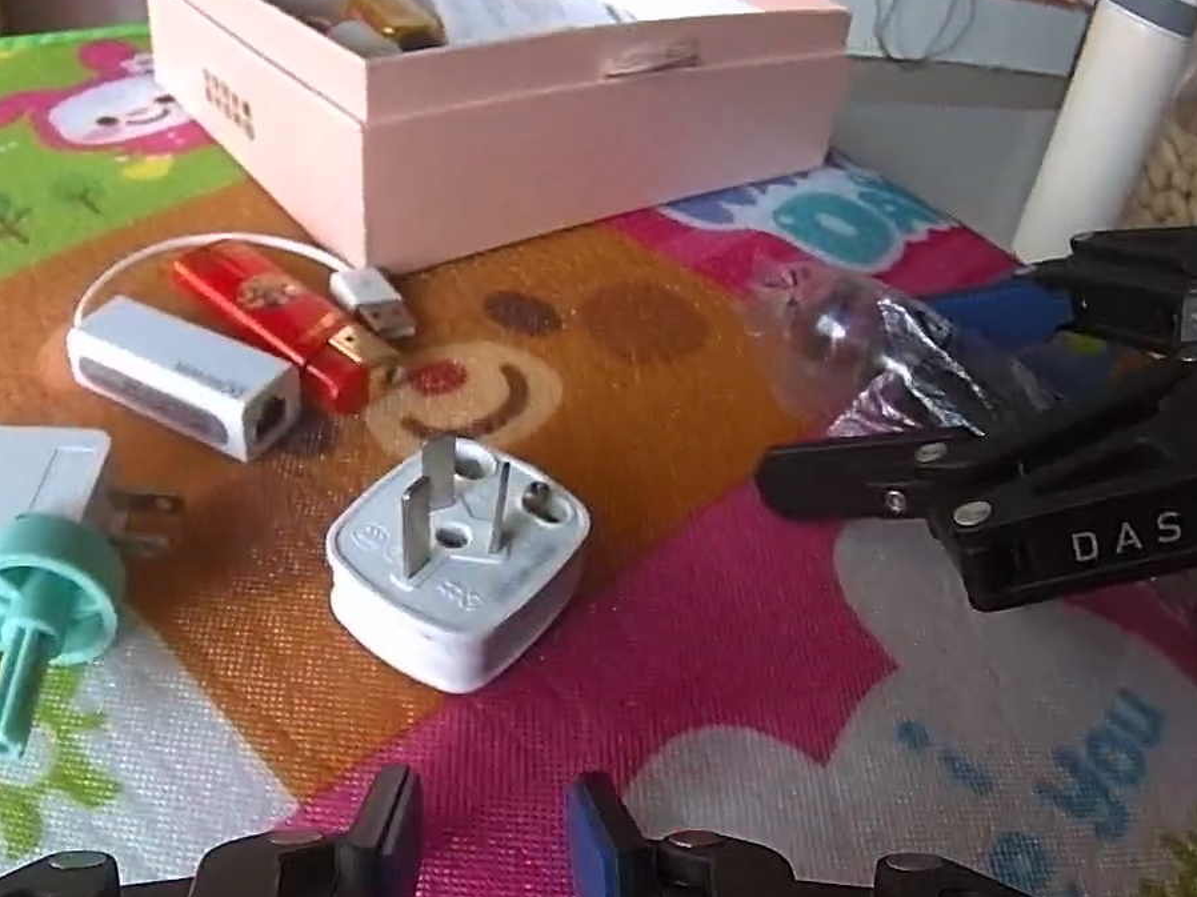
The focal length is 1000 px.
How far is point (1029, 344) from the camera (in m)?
0.24
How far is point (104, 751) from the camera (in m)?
0.17
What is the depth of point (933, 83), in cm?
203.3
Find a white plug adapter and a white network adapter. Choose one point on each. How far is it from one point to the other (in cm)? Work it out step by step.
White plug adapter: pixel (456, 563), depth: about 18.2 cm
White network adapter: pixel (183, 376), depth: about 22.0 cm
Offset across the image: about 7.7 cm
Depth offset = 22.0 - 18.2 = 3.8 cm
Straight-line distance = sqrt(offset across the image^2 + depth offset^2) = sqrt(7.7^2 + 3.8^2) = 8.6 cm
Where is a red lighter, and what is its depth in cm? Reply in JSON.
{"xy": [276, 316], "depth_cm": 25.0}
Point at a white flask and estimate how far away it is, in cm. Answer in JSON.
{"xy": [1103, 103], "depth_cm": 49.1}
